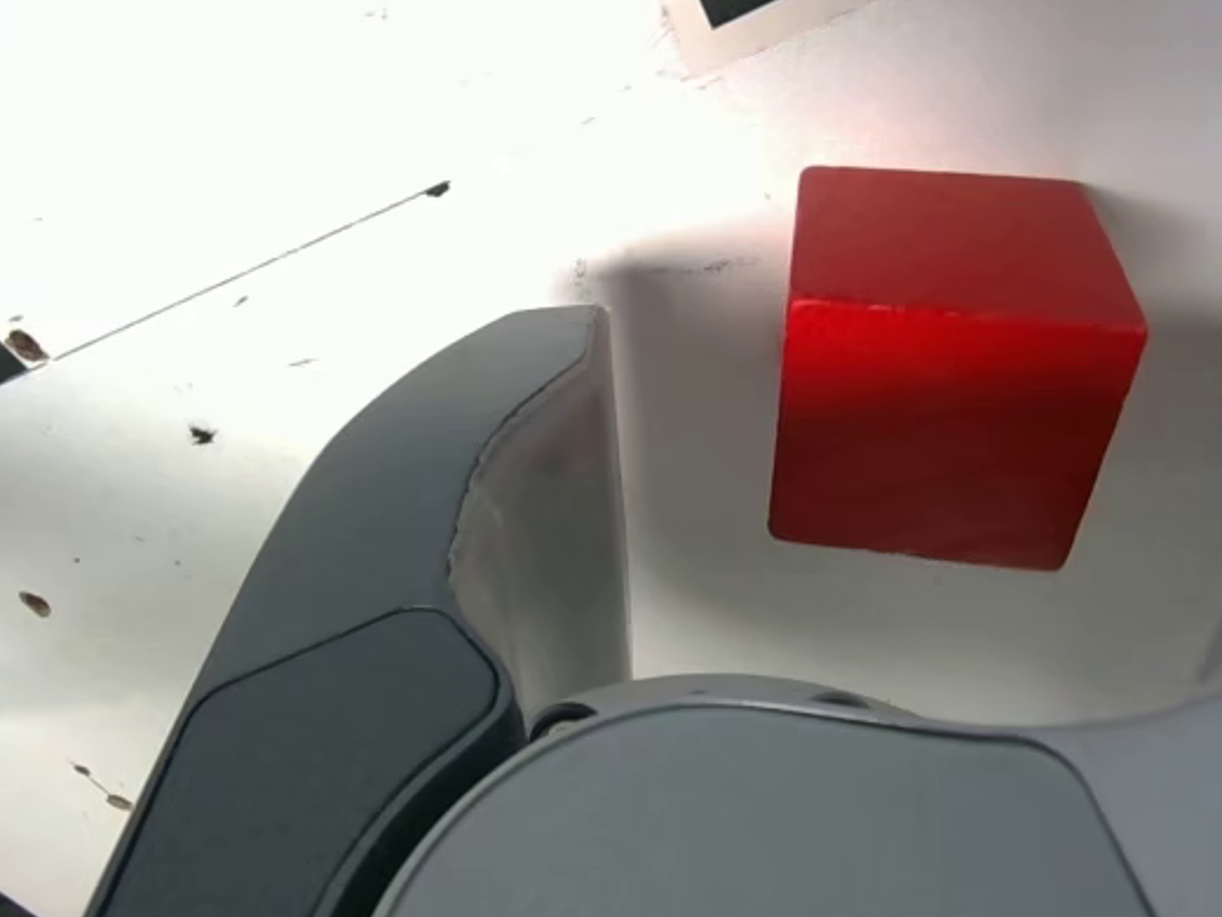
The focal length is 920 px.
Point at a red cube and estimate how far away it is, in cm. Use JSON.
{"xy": [953, 362], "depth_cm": 10.3}
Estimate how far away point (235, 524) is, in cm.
22.0
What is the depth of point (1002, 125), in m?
0.13
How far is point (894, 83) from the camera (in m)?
0.13
